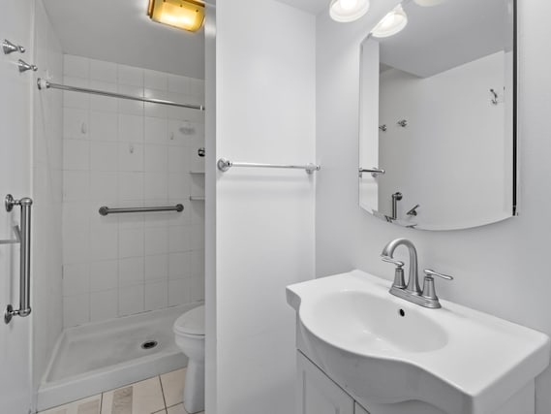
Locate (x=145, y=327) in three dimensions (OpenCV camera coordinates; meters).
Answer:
(-1.09, 1.01, 2.22)

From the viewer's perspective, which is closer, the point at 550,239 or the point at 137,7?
the point at 550,239

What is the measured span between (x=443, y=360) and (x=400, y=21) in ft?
3.65

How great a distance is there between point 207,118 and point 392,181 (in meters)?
0.84

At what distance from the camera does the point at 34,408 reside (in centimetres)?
136

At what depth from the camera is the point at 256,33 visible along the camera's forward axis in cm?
120

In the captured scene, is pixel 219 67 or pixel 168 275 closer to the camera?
pixel 219 67

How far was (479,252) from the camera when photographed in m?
0.76

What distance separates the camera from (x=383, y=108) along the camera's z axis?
1.04 m

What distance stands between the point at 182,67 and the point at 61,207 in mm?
1463

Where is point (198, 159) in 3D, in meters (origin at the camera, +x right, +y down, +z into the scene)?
(-0.71, -0.43, 2.42)

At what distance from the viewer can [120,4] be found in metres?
1.48

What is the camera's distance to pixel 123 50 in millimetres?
1968

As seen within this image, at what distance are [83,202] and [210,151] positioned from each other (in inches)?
60.6

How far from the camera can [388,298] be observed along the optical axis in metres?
0.87

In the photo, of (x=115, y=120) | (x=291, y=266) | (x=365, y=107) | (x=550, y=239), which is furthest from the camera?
(x=115, y=120)

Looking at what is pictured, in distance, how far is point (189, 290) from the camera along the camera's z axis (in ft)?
8.22

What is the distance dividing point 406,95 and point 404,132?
134mm

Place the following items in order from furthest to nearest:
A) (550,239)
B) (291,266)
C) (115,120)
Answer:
(115,120) > (291,266) > (550,239)

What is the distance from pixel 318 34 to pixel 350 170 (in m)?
0.75

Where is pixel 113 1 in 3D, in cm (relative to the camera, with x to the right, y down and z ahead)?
(-89, -113, 146)

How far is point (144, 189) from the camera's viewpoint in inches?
89.6

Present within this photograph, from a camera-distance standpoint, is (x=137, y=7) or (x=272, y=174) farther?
(x=137, y=7)
